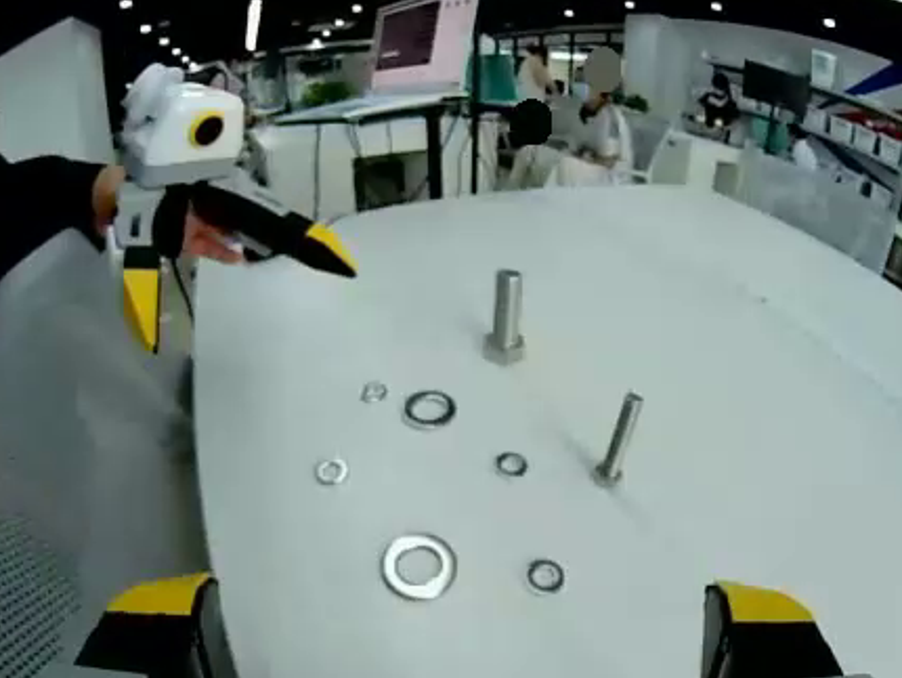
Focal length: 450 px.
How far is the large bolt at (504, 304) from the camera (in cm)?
32.7
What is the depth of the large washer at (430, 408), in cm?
28.9
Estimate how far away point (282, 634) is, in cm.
17.6
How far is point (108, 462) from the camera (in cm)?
20.5
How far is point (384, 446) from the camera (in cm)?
26.7
